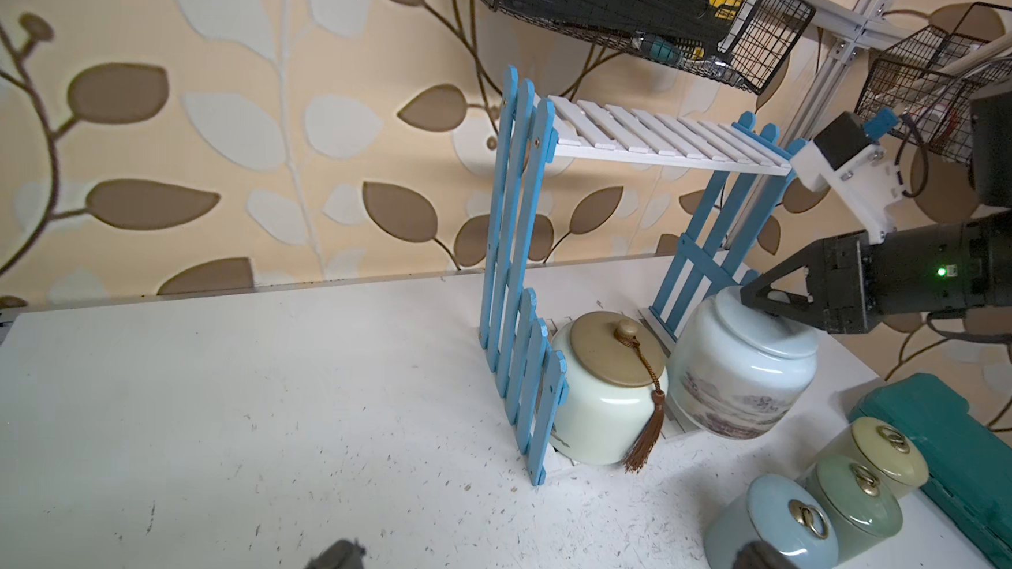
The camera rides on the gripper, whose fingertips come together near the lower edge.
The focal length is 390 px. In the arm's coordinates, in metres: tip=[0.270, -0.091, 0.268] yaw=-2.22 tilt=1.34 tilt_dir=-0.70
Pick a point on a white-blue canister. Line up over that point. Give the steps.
White-blue canister: pixel (740, 367)
Spot straight below the gripper: below the picture
Offset right in the picture: about 0.194 m
Offset up in the picture: about 0.209 m
Picture right, in the arm's axes = (cos(yaw), sin(yaw)) = (cos(-2.22), sin(-2.22)) = (-0.605, -0.797)
Picture up, in the arm's axes = (-sin(yaw), cos(yaw)) = (0.797, -0.605)
Move = offset right * picture right + offset up * picture up = 0.194 * (-0.605, -0.797) + 0.209 * (0.797, -0.605) = (0.049, -0.281) m
Target = tip + move = (0.270, -0.091) + (0.049, -0.281) = (0.319, -0.372) m
Length of the move = sqrt(0.049^2 + (-0.281)^2) = 0.285 m
Lined up already (within 0.02 m)? 0.285 >= 0.02, so no
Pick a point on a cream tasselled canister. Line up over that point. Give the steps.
Cream tasselled canister: pixel (605, 404)
Spot straight below the gripper: below the picture
Offset right in the picture: about 0.081 m
Offset up in the picture: about 0.192 m
Picture right, in the arm's axes = (cos(yaw), sin(yaw)) = (cos(-2.22), sin(-2.22)) = (-0.605, -0.797)
Picture up, in the arm's axes = (-sin(yaw), cos(yaw)) = (0.797, -0.605)
Move = offset right * picture right + offset up * picture up = 0.081 * (-0.605, -0.797) + 0.192 * (0.797, -0.605) = (0.104, -0.181) m
Target = tip + move = (0.270, -0.091) + (0.104, -0.181) = (0.374, -0.272) m
Length of the move = sqrt(0.104^2 + (-0.181)^2) = 0.209 m
Lined up already (within 0.02 m)? 0.209 >= 0.02, so no
